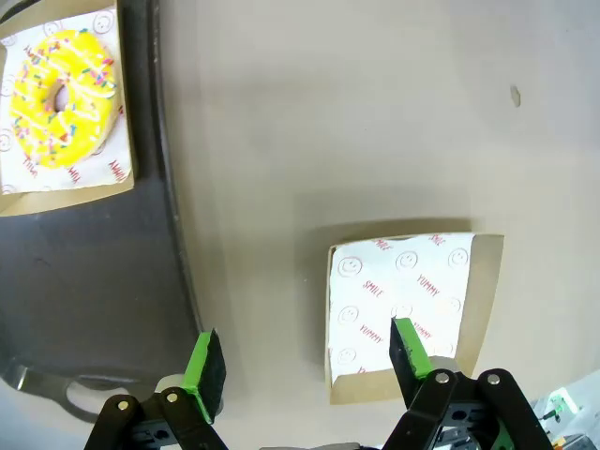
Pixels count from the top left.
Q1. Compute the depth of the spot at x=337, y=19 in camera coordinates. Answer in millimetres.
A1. 194 millimetres

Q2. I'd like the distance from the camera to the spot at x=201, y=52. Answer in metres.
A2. 0.198 metres

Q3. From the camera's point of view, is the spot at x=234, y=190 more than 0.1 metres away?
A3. yes

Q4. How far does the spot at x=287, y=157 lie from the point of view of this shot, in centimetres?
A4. 22.2 centimetres

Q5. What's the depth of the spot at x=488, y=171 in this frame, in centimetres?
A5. 22.9 centimetres

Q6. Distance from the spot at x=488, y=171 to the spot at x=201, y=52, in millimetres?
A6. 225 millimetres

